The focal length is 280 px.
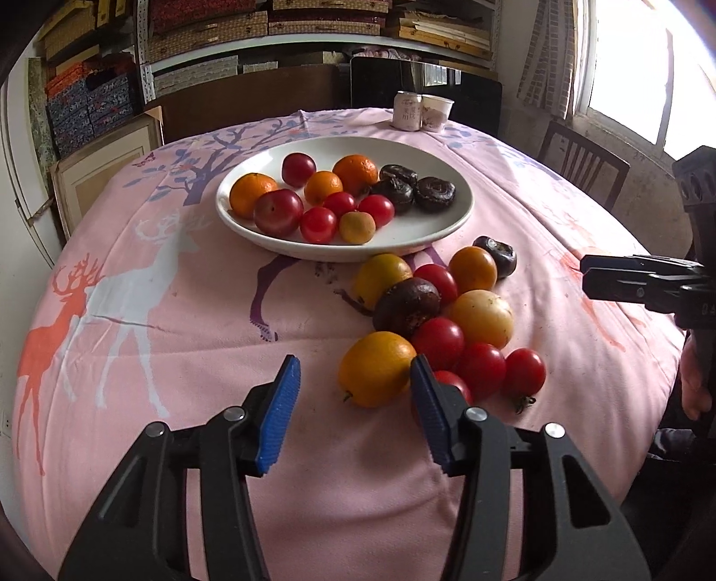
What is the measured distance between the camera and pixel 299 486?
0.105 meters

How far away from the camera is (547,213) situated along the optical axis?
305mm

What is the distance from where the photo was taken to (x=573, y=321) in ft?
0.585

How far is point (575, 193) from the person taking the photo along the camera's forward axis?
1.205 ft

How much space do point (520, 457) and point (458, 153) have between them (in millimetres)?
502

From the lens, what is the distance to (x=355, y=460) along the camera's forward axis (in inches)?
4.62

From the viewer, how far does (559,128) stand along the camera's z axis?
663 millimetres

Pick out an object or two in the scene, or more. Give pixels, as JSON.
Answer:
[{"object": "white plate", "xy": [448, 226]}]

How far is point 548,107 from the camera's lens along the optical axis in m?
0.946

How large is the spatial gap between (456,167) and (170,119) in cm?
119.6

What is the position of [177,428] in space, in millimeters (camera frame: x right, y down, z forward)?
(-98, 75, 117)

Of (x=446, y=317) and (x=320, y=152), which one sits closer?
(x=446, y=317)

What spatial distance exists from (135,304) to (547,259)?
38.6 centimetres

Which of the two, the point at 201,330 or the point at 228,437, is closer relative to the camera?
the point at 228,437

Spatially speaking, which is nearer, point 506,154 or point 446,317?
point 446,317

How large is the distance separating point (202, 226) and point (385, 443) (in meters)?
0.256

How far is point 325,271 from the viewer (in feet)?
0.681

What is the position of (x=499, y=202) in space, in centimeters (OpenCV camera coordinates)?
(18.9, -12.1, 31.0)
